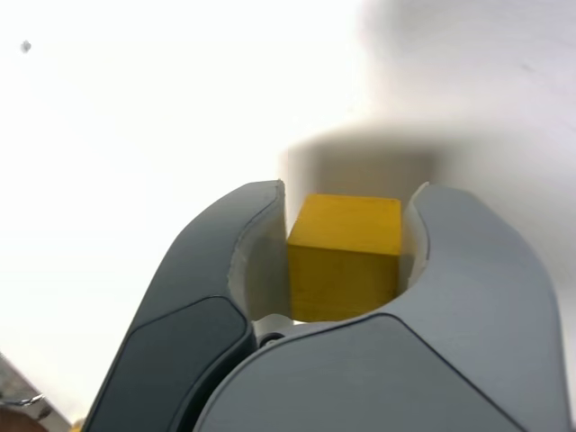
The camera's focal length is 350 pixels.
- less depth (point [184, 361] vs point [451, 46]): point [184, 361]
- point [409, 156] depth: 165 mm
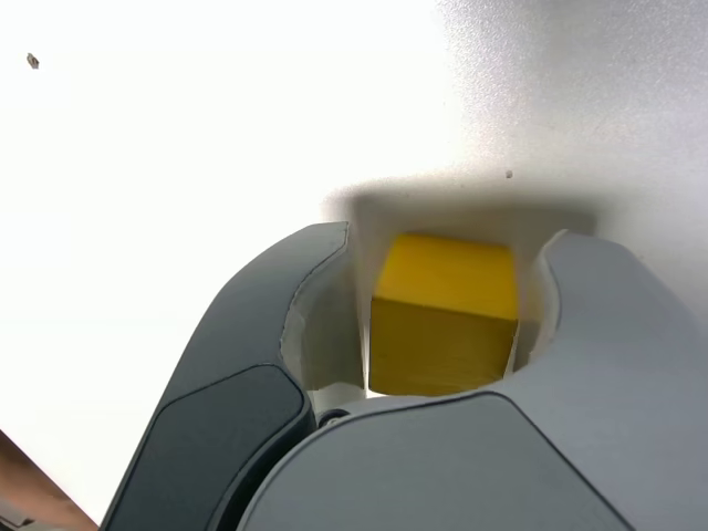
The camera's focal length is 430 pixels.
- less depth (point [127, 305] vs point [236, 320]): point [236, 320]
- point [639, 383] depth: 61 mm
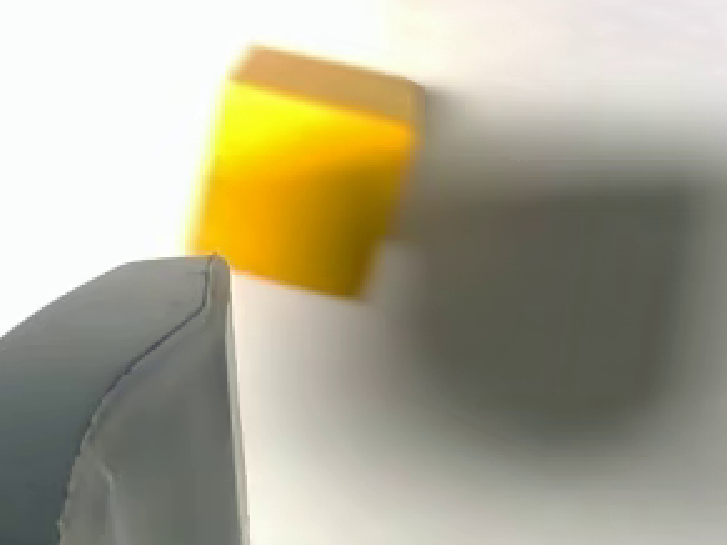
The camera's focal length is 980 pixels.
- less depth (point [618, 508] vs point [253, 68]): point [253, 68]
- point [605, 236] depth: 244 mm
